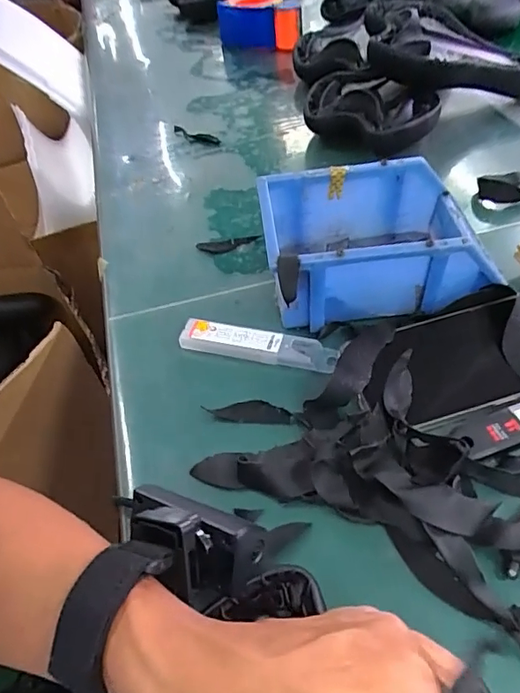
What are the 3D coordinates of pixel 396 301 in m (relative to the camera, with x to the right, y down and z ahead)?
(0.107, -0.036, 0.397)

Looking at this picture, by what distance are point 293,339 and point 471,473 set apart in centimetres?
15.7

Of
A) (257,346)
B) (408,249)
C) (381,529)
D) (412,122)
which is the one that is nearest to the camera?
(381,529)

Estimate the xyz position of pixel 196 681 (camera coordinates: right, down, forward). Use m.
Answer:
(-0.021, 0.112, 0.169)

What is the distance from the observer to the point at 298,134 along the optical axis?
62.0 cm

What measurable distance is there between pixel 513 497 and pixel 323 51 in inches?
24.77

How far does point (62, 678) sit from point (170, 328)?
273 millimetres

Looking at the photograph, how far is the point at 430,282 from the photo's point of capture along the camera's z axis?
38.0 centimetres

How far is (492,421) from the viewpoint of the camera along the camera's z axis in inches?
13.03

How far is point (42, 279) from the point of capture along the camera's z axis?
2.634 feet

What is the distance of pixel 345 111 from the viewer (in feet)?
1.936

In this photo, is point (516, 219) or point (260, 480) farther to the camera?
point (516, 219)

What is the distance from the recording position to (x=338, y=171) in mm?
423

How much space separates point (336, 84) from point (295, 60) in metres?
0.147

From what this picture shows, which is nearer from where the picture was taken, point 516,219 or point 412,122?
point 516,219

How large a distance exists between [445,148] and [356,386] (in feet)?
1.259

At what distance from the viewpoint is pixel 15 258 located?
784 millimetres

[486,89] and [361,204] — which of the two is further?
[486,89]

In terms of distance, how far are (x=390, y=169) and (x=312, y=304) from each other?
13.9 cm

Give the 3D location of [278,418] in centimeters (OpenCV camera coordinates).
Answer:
(1.3, 5.1, 35.8)

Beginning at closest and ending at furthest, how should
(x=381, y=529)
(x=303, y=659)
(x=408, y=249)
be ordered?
(x=303, y=659) < (x=381, y=529) < (x=408, y=249)

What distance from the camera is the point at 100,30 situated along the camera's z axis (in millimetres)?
1152

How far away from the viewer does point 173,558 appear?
0.747ft
